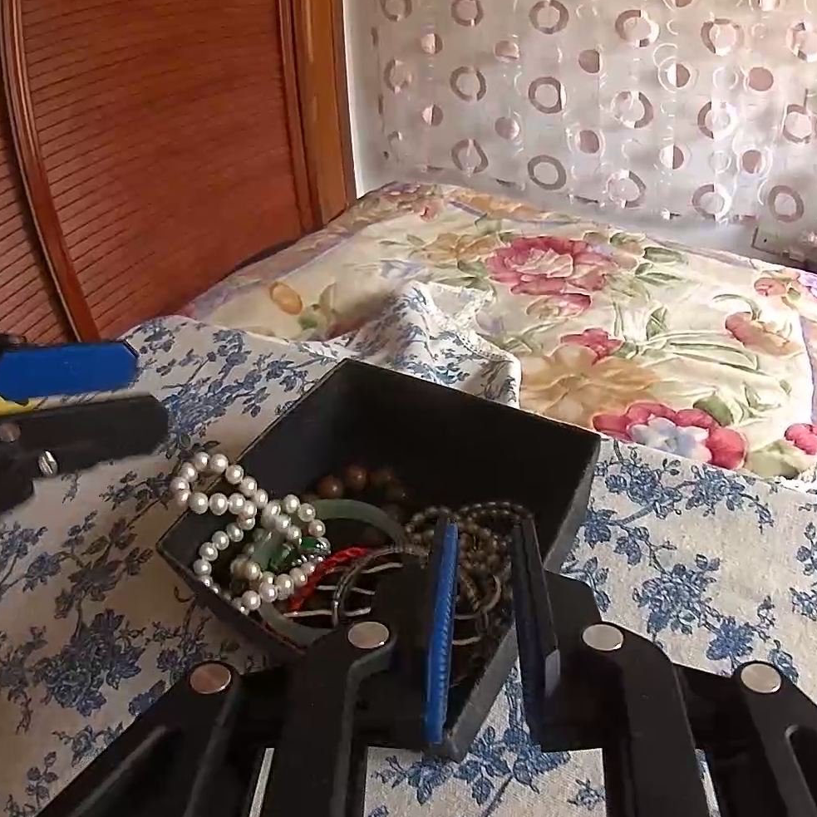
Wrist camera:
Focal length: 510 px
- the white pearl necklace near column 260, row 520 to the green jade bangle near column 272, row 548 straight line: 0.5 inches
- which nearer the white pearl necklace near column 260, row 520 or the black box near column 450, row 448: the white pearl necklace
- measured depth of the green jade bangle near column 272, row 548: 7.8 inches
